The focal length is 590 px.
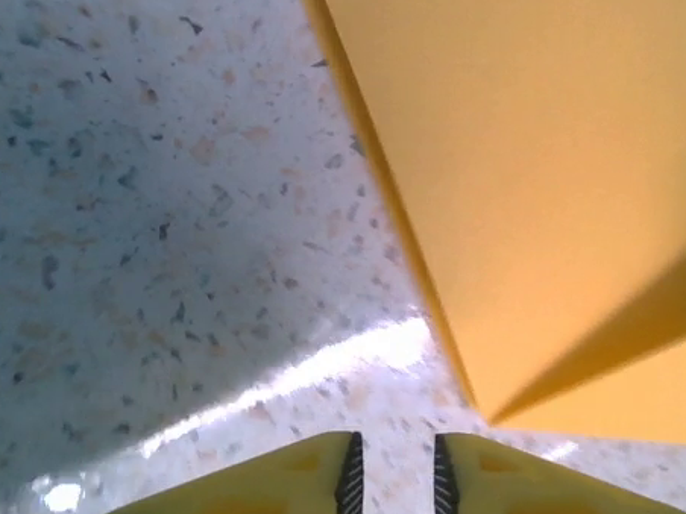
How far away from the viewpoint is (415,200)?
115 mm

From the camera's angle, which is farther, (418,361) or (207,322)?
(418,361)

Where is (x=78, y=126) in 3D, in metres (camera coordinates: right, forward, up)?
(-0.039, 0.089, 0.019)

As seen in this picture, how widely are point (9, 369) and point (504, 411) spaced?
101 millimetres

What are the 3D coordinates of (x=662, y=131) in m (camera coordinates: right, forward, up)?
(0.078, 0.138, 0.031)

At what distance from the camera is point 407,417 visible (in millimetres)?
127

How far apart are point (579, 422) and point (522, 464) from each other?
78 mm

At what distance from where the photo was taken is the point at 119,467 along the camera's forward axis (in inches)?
4.10

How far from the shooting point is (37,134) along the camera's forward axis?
0.286 feet

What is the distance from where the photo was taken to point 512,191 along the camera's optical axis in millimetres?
124

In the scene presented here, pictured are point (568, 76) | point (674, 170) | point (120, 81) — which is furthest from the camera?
point (674, 170)

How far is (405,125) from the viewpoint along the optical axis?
110 millimetres

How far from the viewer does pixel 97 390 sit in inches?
3.91

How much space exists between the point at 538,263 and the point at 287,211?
0.061m

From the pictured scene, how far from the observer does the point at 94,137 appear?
0.090 meters

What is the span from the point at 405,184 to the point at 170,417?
0.196ft

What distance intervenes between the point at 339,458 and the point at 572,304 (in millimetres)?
83

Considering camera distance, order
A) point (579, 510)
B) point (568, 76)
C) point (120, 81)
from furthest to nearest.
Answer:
point (568, 76) > point (120, 81) > point (579, 510)

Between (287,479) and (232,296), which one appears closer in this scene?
(287,479)

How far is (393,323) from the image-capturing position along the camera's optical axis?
0.120m

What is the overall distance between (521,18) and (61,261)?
3.71 inches

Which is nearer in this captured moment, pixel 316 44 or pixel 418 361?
pixel 316 44

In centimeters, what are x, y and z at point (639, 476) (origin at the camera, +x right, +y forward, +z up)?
(8.7, 16.7, -6.5)
